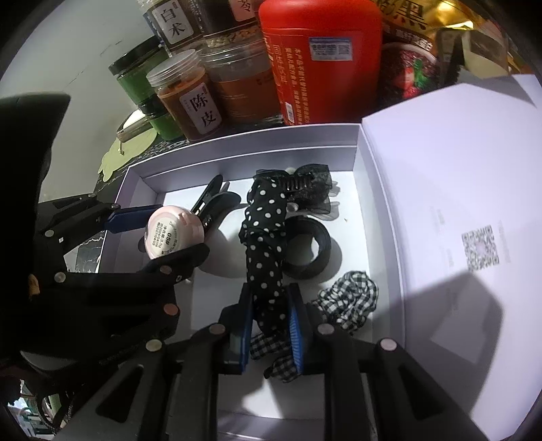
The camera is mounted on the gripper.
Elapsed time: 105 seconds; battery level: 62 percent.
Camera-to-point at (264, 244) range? ~0.118 m
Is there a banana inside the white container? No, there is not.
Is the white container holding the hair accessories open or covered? The white container is open at the top.
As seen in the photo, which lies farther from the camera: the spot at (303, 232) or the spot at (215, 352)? the spot at (303, 232)
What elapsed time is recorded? The recorded elapsed time is 105 seconds.
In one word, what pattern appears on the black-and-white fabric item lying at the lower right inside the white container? Checked
